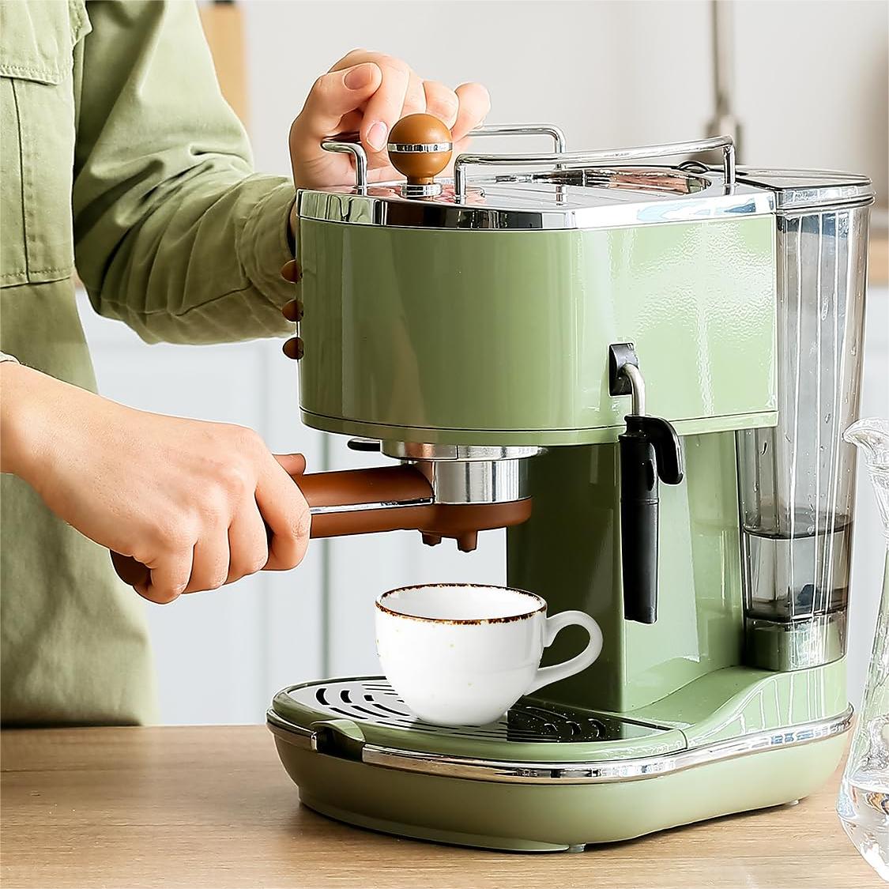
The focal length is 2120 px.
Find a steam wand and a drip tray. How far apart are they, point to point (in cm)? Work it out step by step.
Steam wand: pixel (640, 484), depth: about 87.9 cm
Drip tray: pixel (499, 737), depth: about 92.9 cm
Difference in the image plane: about 12.5 cm
Depth difference = 92.9 - 87.9 = 5.0 cm
Distance = sqrt(difference in the image plane^2 + depth difference^2) = sqrt(12.5^2 + 5.0^2) = 13.5 cm
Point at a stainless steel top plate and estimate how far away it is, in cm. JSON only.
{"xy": [546, 201], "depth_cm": 90.5}
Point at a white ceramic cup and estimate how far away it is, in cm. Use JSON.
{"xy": [470, 649], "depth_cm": 91.5}
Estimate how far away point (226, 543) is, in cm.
86.0
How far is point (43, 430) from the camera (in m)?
0.862
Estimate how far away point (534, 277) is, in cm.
88.0
